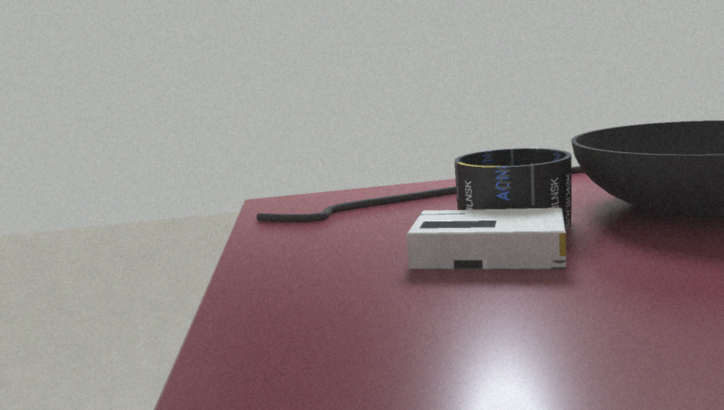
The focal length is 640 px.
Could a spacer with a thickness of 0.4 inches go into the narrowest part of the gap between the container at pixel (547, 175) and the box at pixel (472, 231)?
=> Nope
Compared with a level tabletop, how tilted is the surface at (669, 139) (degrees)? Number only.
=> 65
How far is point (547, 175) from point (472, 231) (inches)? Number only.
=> 3.0
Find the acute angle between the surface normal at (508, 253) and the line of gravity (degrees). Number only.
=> 90
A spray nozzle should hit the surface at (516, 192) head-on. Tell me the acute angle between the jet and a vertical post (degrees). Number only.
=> 90
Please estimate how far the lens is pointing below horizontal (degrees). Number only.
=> 13
